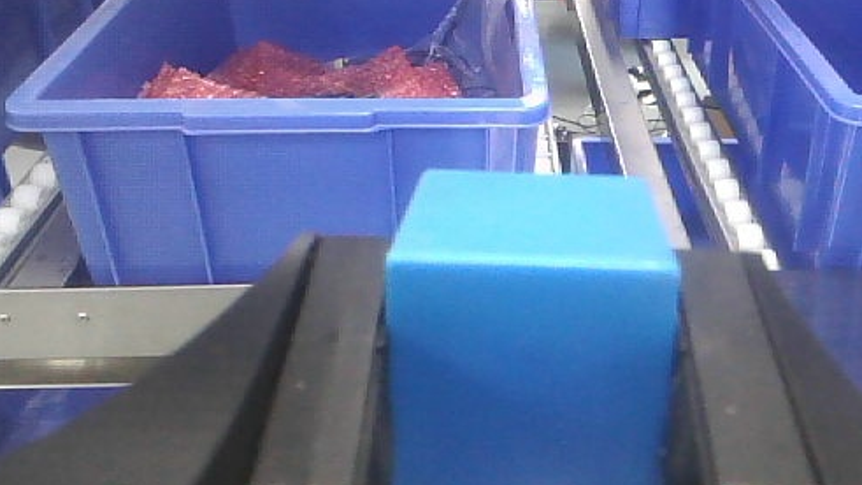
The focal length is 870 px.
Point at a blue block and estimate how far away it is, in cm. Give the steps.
Location: (531, 306)
Edges: (391, 342), (673, 347)
Apparent span = √((673 − 391)² + (347 − 342)²) = 282 px
Actual span ≈ 3.2 cm
Distance from the camera = focal length × actual span ÷ apparent span = 870 × 3.2 ÷ 282 = 9.9 cm
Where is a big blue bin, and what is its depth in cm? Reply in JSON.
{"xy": [186, 192], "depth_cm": 59.6}
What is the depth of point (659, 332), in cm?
9.9
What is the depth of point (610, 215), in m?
0.106
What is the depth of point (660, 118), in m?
0.974
